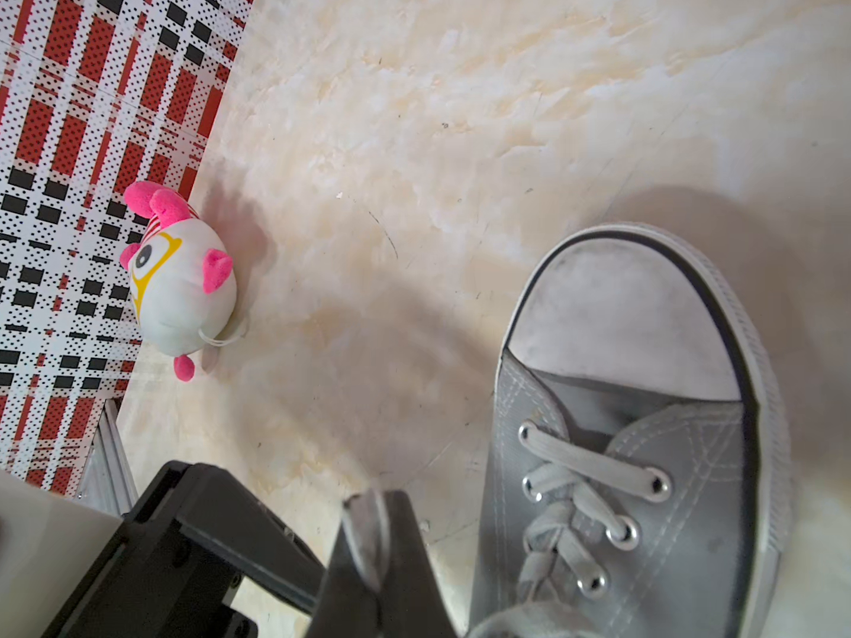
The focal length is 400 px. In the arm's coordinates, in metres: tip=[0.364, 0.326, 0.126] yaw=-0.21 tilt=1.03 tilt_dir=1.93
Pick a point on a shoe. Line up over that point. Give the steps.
Shoe: pixel (631, 441)
Going straight down, the gripper lands at: (507, 501)
Gap right in the image ≈ 0.044 m
Gap up in the image ≈ 0.020 m
Image right, in the arm's axes = (cos(yaw), sin(yaw)) = (cos(-0.21), sin(-0.21)) = (0.978, -0.208)
Image up, in the arm's axes = (-sin(yaw), cos(yaw)) = (0.208, 0.978)
Move = gap right * image right + gap up * image up = 0.044 * (0.978, -0.208) + 0.020 * (0.208, 0.978) = (0.047, 0.010) m
Goal = tip + move = (0.364, 0.326) + (0.047, 0.010) = (0.411, 0.336) m
Length of the move = sqrt(0.047^2 + 0.010^2) = 0.048 m
Lined up before moving (within 0.02 m)? 0.048 >= 0.02, so no
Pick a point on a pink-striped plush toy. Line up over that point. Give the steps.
Pink-striped plush toy: pixel (179, 287)
Going straight down, the gripper lands at: (507, 501)
Gap right in the image ≈ -0.269 m
Gap up in the image ≈ 0.140 m
Image right, in the arm's axes = (cos(yaw), sin(yaw)) = (cos(-0.21), sin(-0.21)) = (0.978, -0.208)
Image up, in the arm's axes = (-sin(yaw), cos(yaw)) = (0.208, 0.978)
Move = gap right * image right + gap up * image up = -0.269 * (0.978, -0.208) + 0.140 * (0.208, 0.978) = (-0.234, 0.193) m
Goal = tip + move = (0.364, 0.326) + (-0.234, 0.193) = (0.130, 0.519) m
Length of the move = sqrt((-0.234)^2 + 0.193^2) = 0.303 m
Lined up before moving (within 0.02 m)? 0.303 >= 0.02, so no
